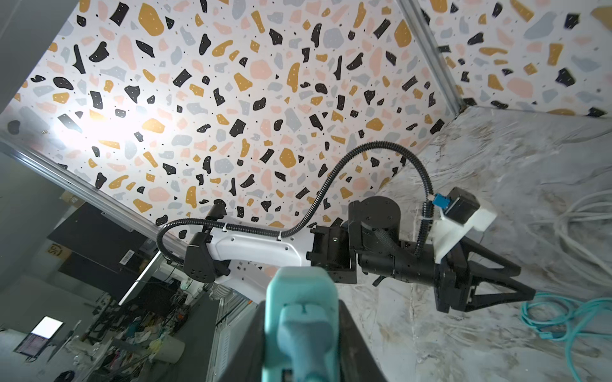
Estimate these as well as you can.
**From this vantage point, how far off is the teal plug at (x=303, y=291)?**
75 mm

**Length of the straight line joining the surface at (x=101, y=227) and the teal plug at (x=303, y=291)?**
999 mm

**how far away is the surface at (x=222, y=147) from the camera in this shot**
696 mm

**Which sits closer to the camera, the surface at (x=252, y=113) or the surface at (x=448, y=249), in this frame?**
the surface at (x=448, y=249)

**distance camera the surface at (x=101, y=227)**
765 mm

